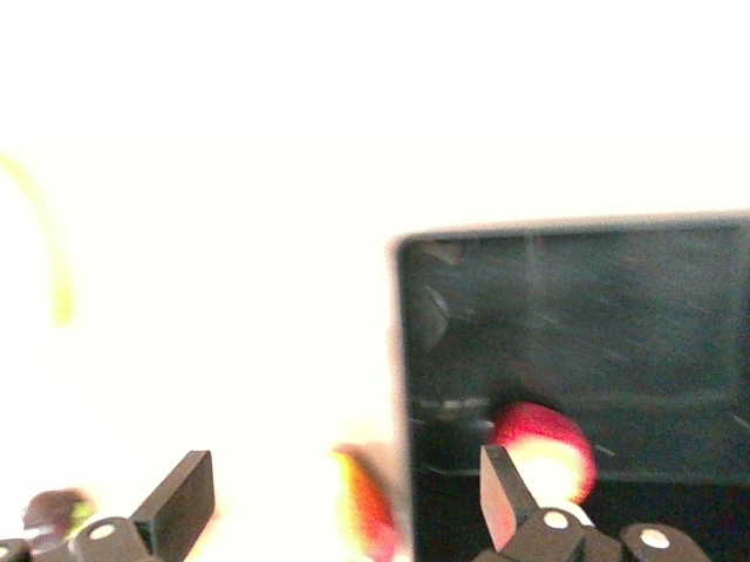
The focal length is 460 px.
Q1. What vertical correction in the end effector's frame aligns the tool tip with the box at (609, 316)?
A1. For the arm to point straight at the box at (609, 316), its up/down shift in the end effector's frame is 0.9 inches up.

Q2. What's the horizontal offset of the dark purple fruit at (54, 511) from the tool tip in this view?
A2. Taken left-right from the claw, the dark purple fruit at (54, 511) is located 12.2 inches left.

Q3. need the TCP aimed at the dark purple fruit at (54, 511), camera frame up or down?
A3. For the fingers to point right at the dark purple fruit at (54, 511), the wrist-cam view says move down.

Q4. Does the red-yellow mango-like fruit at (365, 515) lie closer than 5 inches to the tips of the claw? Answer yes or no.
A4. no

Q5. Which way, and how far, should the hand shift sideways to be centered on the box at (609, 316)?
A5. The left-right offset of the box at (609, 316) with respect to the end effector is 7.3 inches right.

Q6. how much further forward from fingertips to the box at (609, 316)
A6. Ignoring sideways offset, the box at (609, 316) is ahead of the fingertips along the gripper's pointing direction by 7.1 inches.

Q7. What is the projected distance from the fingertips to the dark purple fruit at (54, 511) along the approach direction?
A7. Along the gripper's pointing direction, the dark purple fruit at (54, 511) lies ahead of the fingertips by 10.4 inches.

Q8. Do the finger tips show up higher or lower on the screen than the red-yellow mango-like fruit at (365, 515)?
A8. The finger tips are higher in the photo.

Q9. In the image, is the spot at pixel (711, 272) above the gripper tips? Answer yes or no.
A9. Yes.

